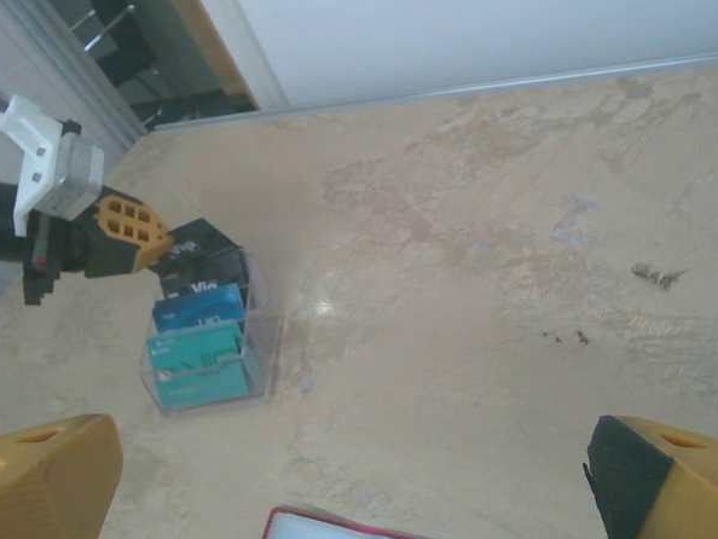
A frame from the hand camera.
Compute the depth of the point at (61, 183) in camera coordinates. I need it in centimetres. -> 28.2 cm
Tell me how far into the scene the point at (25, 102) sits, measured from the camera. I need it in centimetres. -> 28.9 cm
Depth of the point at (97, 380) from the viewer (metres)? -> 0.486 m
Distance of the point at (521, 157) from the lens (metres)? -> 0.482 m
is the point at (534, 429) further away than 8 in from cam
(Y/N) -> Y
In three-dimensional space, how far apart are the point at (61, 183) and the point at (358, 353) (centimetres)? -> 24.7 cm
